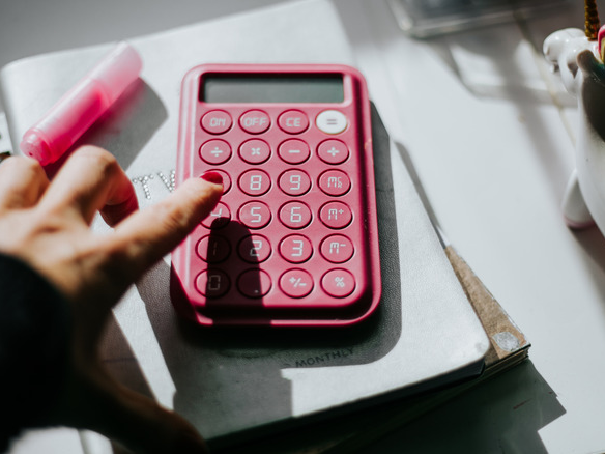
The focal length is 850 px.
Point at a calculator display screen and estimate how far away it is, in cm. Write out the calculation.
Position in the image: (271, 88)
Endpoints: (200, 89), (342, 88)
Size in the image = sqrt((342 - 200)^2 + (89 - 88)^2) = 142 px
True size ≈ 8.3 cm
Distance from the camera = focal length * true size / size in the image = 850 * 8.3 / 142 = 49.7 cm
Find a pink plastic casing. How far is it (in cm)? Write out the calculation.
Position in the image: (275, 199)
Endpoints: (279, 64), (283, 325)
Size in the image = sqrt((283 - 279)^2 + (325 - 64)^2) = 261 px
True size ≈ 13.9 cm
Distance from the camera = focal length * true size / size in the image = 850 * 13.9 / 261 = 45.3 cm
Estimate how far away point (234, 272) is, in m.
0.440
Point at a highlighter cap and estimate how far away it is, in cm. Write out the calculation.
Position in the image: (117, 69)
Endpoints: (105, 93), (133, 48)
Size in the image = sqrt((133 - 105)^2 + (93 - 48)^2) = 53 px
True size ≈ 3.2 cm
Distance from the camera = focal length * true size / size in the image = 850 * 3.2 / 53 = 51.3 cm
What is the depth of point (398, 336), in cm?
44.3
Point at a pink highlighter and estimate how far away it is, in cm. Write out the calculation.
Position in the image: (82, 105)
Endpoints: (29, 155), (136, 51)
Size in the image = sqrt((136 - 29)^2 + (155 - 51)^2) = 149 px
True size ≈ 8.6 cm
Distance from the camera = focal length * true size / size in the image = 850 * 8.6 / 149 = 49.1 cm
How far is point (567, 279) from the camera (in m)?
0.515
